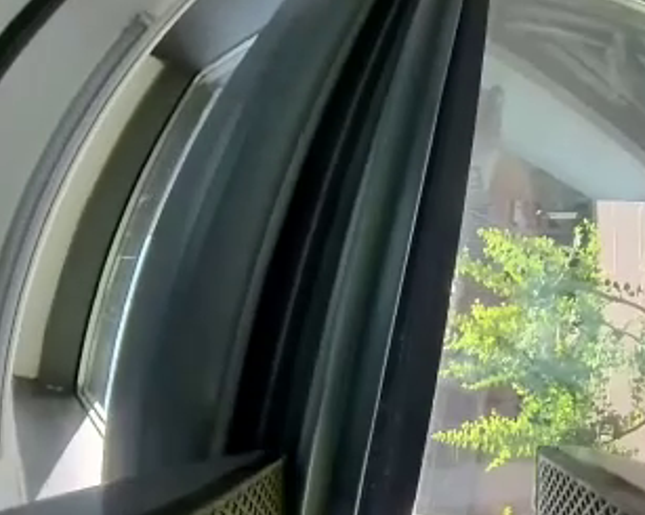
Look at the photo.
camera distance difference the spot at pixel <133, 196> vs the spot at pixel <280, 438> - 0.609 metres.
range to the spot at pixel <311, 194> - 0.106 metres.
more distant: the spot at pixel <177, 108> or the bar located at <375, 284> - The spot at pixel <177, 108>.
